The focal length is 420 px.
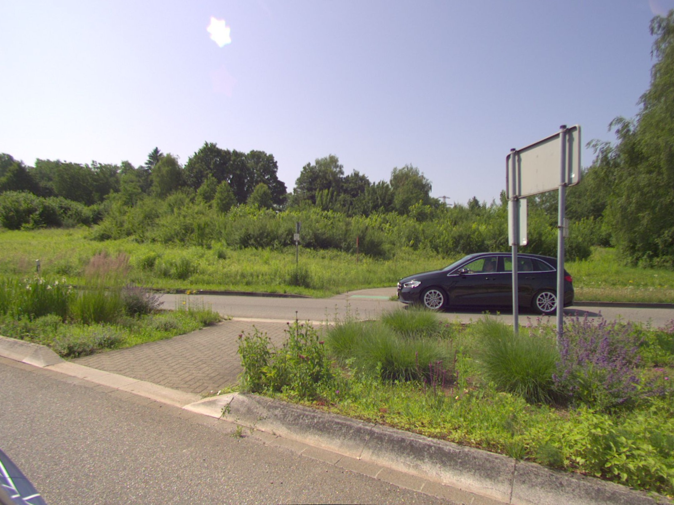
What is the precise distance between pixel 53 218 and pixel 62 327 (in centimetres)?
4814

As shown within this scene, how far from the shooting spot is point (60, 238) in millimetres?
38065

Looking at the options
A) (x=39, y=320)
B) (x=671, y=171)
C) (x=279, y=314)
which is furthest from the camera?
(x=671, y=171)

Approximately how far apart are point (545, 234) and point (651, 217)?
6282 mm

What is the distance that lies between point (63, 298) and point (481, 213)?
49765 millimetres

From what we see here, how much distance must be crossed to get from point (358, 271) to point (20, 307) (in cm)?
1551

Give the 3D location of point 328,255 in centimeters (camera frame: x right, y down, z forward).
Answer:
(-54, 19, 2597)

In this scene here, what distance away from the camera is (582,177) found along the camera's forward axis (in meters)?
5.49

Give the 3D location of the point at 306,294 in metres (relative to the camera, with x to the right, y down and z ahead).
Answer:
(-1.06, 1.40, 14.37)

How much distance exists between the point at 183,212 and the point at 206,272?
15.8 meters

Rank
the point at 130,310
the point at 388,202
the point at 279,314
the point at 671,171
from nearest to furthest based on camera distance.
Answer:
the point at 130,310
the point at 279,314
the point at 671,171
the point at 388,202

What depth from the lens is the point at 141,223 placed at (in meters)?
36.2

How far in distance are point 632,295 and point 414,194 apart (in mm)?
45277

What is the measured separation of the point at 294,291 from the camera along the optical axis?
578 inches

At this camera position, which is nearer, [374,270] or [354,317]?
[354,317]

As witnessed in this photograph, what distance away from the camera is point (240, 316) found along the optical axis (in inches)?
368

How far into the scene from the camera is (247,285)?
54.1ft

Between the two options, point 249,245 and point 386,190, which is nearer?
point 249,245

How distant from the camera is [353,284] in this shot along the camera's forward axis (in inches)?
757

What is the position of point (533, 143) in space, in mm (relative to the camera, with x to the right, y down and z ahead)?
(3009, -1616, 6472)

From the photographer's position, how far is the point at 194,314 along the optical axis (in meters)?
8.54

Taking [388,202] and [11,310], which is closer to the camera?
[11,310]

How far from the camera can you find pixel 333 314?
32.6 ft
